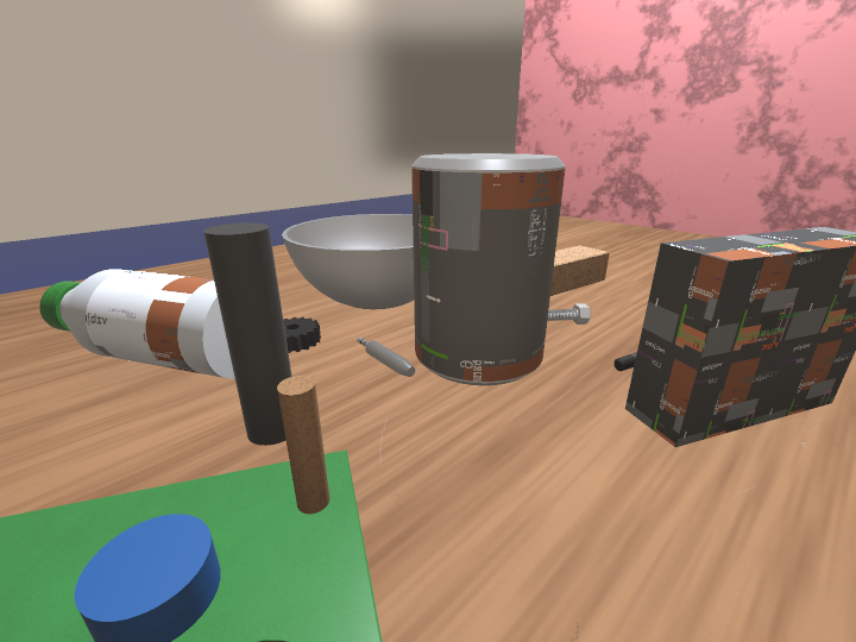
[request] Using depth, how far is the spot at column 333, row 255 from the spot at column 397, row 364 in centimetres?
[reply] 8.7
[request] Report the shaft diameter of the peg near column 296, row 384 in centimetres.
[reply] 1.0
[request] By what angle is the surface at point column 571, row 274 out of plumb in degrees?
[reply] 0
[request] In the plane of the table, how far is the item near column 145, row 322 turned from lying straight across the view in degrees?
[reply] 17
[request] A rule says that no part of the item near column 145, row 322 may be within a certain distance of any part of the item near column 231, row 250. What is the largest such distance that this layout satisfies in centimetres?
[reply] 3.4
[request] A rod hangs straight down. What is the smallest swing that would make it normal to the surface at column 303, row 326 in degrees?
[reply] 1
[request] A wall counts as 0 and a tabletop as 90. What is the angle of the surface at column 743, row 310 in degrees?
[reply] 0
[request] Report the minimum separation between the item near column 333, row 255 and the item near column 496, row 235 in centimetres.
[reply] 2.0
